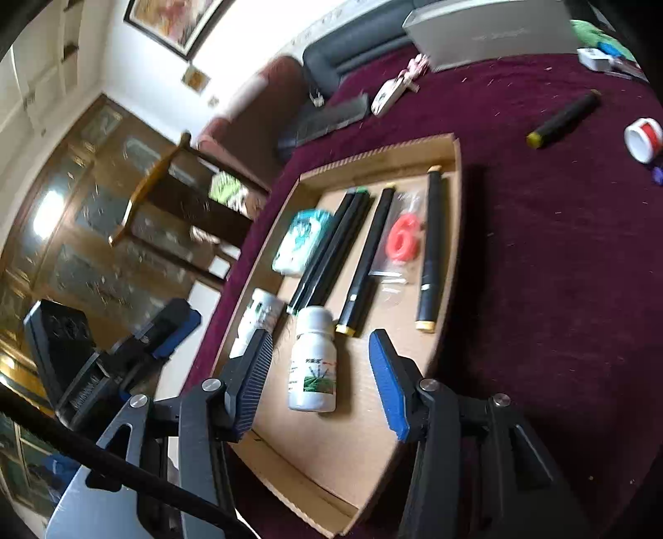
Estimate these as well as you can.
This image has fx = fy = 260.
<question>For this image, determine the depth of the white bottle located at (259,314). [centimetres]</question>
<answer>25.2 cm</answer>
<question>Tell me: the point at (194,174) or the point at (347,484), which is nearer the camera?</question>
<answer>the point at (347,484)</answer>
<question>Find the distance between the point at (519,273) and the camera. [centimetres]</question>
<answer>12.9 cm</answer>
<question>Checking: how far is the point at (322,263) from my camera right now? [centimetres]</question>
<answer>23.8 cm</answer>
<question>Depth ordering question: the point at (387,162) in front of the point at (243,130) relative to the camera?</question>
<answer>yes</answer>
